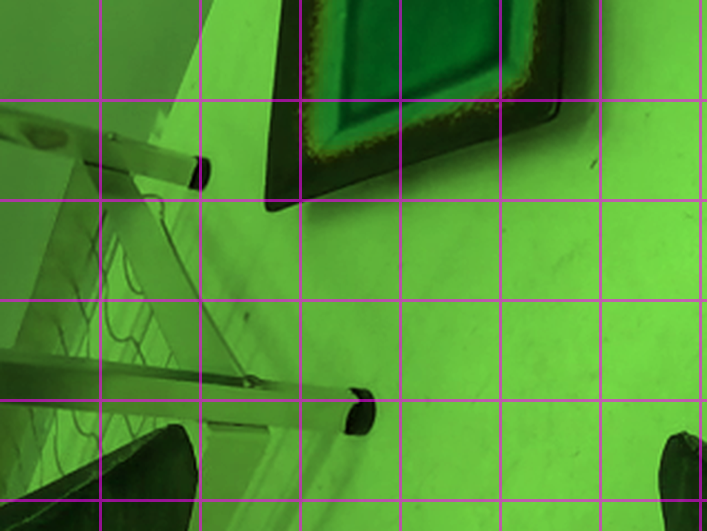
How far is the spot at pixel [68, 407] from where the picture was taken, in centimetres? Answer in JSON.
{"result_cm": 34.6}
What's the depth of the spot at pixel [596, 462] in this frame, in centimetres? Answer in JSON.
{"result_cm": 30.3}
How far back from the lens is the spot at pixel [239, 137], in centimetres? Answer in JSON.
{"result_cm": 58.7}
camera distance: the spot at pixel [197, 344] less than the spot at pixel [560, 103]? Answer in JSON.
{"result": false}
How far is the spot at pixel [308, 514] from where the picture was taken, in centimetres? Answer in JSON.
{"result_cm": 44.6}
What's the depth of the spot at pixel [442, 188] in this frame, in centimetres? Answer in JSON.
{"result_cm": 40.4}
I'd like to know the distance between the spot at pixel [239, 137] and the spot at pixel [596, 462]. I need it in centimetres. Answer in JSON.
{"result_cm": 35.9}
